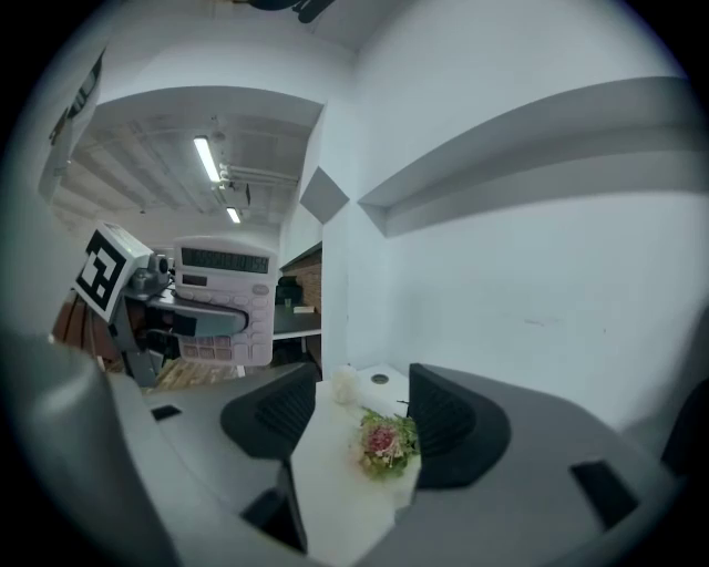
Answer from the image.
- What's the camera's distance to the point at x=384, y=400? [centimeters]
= 46.0
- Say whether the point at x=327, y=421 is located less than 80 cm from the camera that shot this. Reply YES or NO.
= YES.
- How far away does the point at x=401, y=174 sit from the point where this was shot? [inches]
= 19.1
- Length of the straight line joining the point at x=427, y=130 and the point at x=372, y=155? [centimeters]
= 28.3
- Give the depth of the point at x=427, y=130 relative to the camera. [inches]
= 14.0
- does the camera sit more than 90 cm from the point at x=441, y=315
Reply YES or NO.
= NO.
